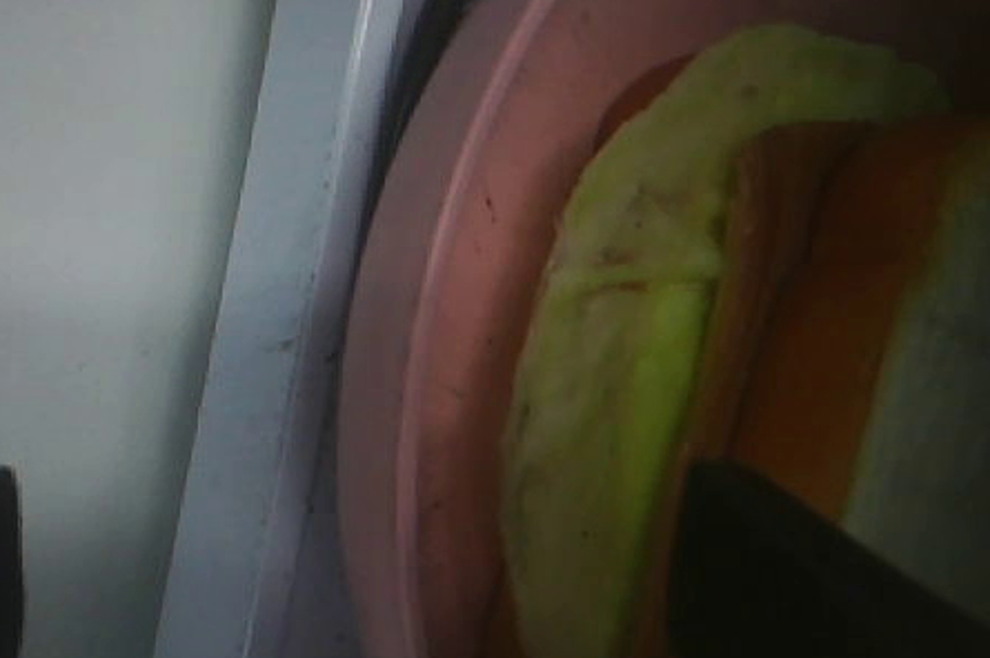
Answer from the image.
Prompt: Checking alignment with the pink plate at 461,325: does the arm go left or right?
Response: Right.

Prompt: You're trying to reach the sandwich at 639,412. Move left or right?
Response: Right.

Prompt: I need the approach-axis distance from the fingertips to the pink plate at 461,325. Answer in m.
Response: 0.066 m.

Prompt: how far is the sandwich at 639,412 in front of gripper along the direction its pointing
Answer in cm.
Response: 6.6 cm.

